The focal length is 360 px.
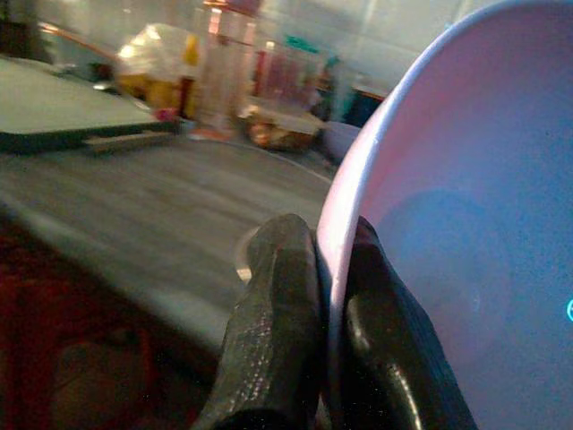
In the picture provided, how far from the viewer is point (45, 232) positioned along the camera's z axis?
28.3 centimetres

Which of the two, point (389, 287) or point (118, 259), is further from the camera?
point (118, 259)

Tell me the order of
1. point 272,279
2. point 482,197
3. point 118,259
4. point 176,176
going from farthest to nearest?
point 176,176 > point 118,259 > point 482,197 > point 272,279

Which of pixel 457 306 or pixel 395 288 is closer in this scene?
pixel 395 288

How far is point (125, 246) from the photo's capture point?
0.964 feet

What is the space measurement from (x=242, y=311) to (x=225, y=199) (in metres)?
0.369

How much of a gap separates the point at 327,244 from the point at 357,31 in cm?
84.8

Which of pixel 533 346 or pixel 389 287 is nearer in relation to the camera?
pixel 389 287

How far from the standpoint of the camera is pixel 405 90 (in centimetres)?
7.1

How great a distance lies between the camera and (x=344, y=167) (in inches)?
3.21

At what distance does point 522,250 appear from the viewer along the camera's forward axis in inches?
5.47

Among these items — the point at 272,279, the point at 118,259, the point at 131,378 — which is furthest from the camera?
the point at 131,378

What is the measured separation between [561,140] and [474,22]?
8.1 cm

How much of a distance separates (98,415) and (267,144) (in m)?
0.722

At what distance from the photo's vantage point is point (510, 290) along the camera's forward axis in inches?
5.62

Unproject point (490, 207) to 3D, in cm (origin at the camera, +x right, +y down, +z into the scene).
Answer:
(7.4, -0.1, 13.1)

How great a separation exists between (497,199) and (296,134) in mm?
594

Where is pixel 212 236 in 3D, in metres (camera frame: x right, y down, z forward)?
(-0.070, 0.024, 0.346)

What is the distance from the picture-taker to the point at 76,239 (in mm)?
283

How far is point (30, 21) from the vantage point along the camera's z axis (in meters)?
0.870

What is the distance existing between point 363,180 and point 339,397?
0.038 meters

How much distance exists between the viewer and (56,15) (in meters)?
0.880

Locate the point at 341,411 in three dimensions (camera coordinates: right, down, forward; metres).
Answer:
(0.009, 0.034, 0.061)
